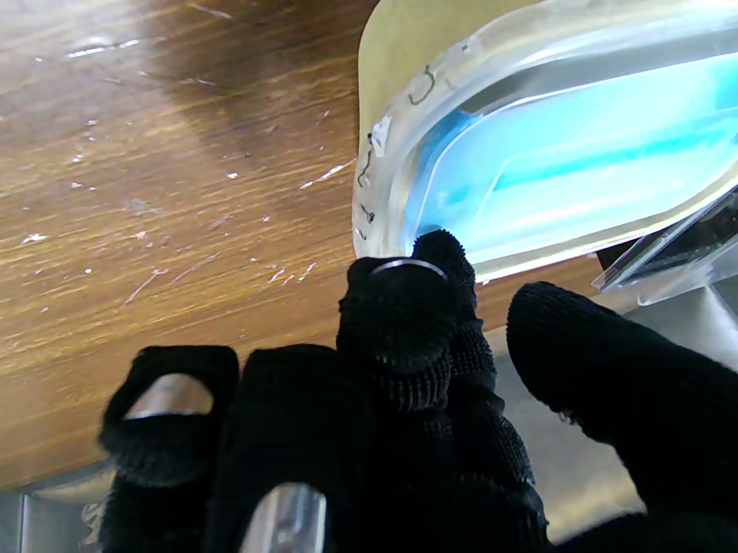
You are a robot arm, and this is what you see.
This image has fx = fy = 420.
The scene depth at the blue lid at x=576, y=168 is 0.14 meters.
Between the spot at x=462, y=117 and the spot at x=57, y=202, the more distant from the lens is the spot at x=57, y=202.
Measured from the camera, the closer of the spot at x=416, y=346 and the spot at x=74, y=187 is the spot at x=416, y=346.
